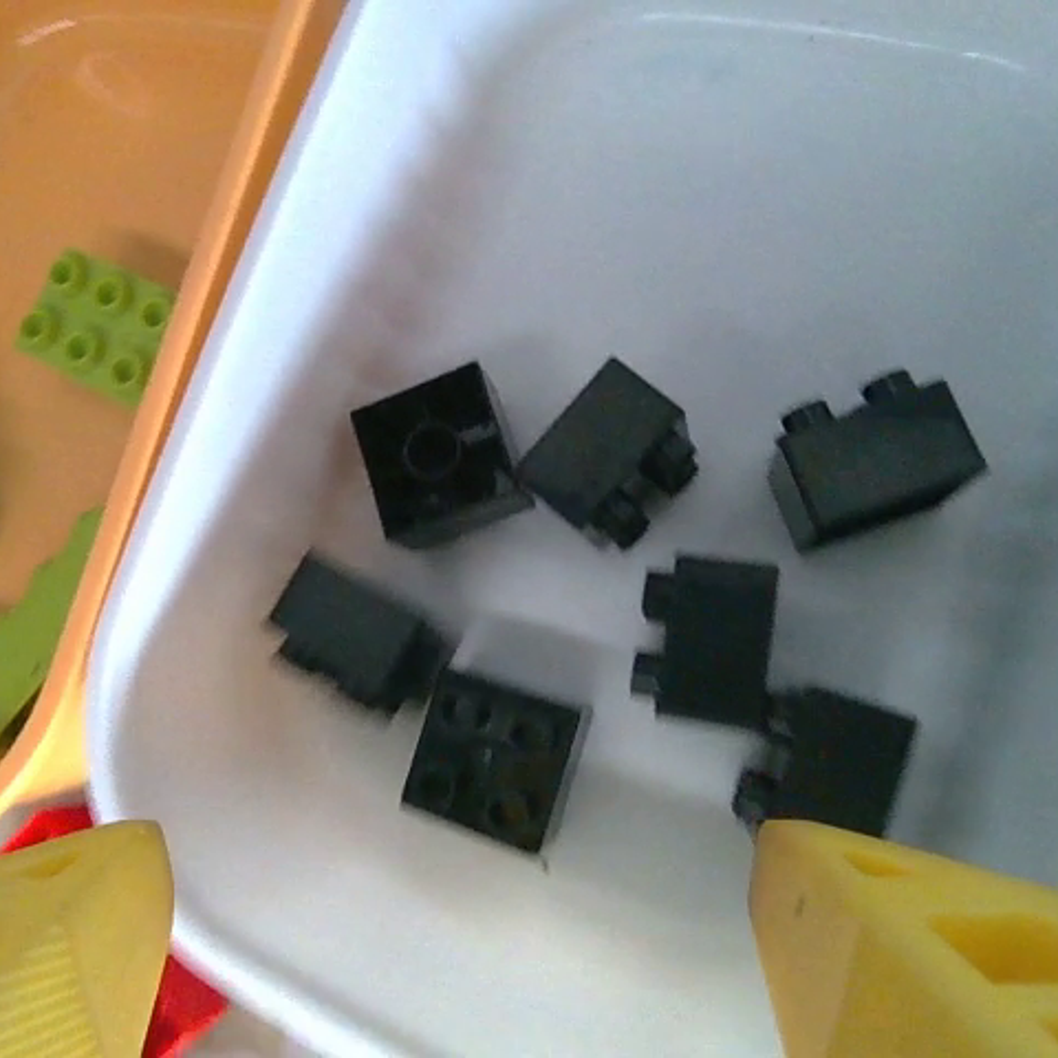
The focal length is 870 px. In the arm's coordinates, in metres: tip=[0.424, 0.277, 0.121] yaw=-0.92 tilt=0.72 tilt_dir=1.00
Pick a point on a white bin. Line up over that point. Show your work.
White bin: at (413, 177)
Going straight down, the gripper lands at: (595, 795)
Offset right in the image ≈ -0.033 m
Offset up in the image ≈ 0.140 m
Image right, in the arm's axes = (cos(yaw), sin(yaw)) = (cos(-0.92), sin(-0.92)) = (0.606, -0.796)
Image up, in the arm's axes = (-sin(yaw), cos(yaw)) = (0.796, 0.606)
Move = offset right × image right + offset up × image up = -0.033 × (0.606, -0.796) + 0.140 × (0.796, 0.606) = (0.091, 0.111) m
Goal = tip + move = (0.424, 0.277) + (0.091, 0.111) = (0.515, 0.388) m
Length of the move = √(0.091² + 0.111²) = 0.144 m
Lined up before moving (within 0.02 m)? 0.144 ≥ 0.02, so no
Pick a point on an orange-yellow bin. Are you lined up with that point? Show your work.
Orange-yellow bin: at (192, 309)
Going straight down, the gripper lands at: (595, 795)
Offset right in the image ≈ -0.065 m
Offset up in the image ≈ 0.093 m
Image right, in the arm's axes = (cos(yaw), sin(yaw)) = (cos(-0.92), sin(-0.92)) = (0.606, -0.796)
Image up, in the arm's axes = (-sin(yaw), cos(yaw)) = (0.796, 0.606)
Move = offset right × image right + offset up × image up = -0.065 × (0.606, -0.796) + 0.093 × (0.796, 0.606) = (0.035, 0.108) m
Goal = tip + move = (0.424, 0.277) + (0.035, 0.108) = (0.459, 0.385) m
Length of the move = √(0.035² + 0.108²) = 0.114 m
Lined up (within 0.02 m)? 0.114 ≥ 0.02, so no
